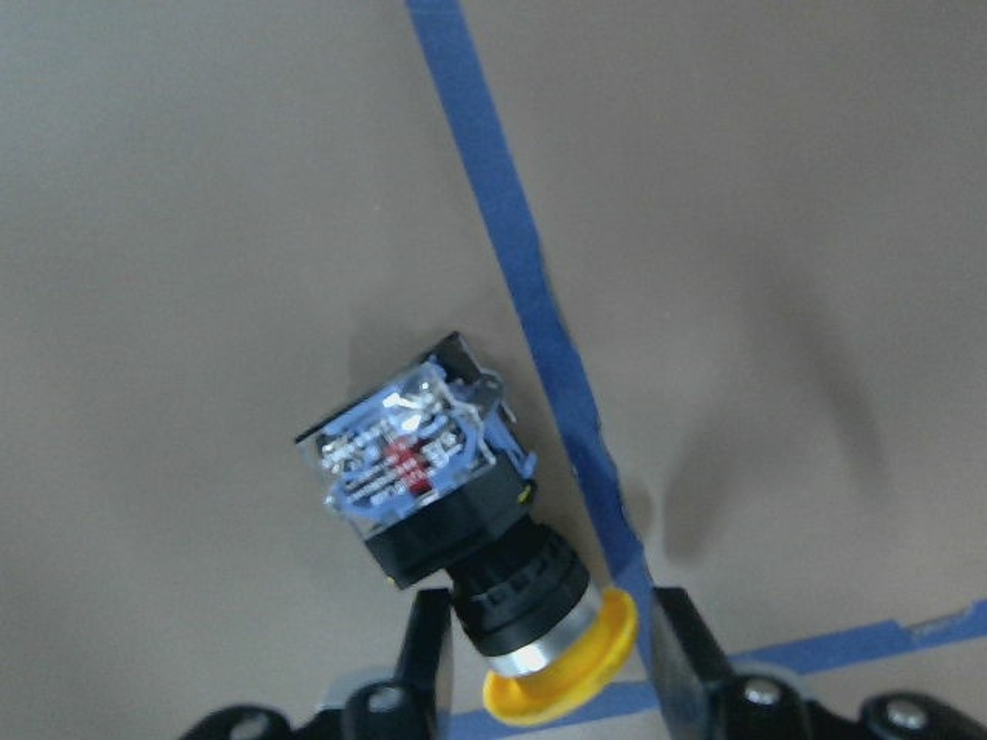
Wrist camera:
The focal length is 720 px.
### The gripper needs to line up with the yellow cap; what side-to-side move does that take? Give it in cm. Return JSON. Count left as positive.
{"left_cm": 0.3}

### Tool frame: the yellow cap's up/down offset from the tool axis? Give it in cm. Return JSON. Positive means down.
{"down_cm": 0.5}

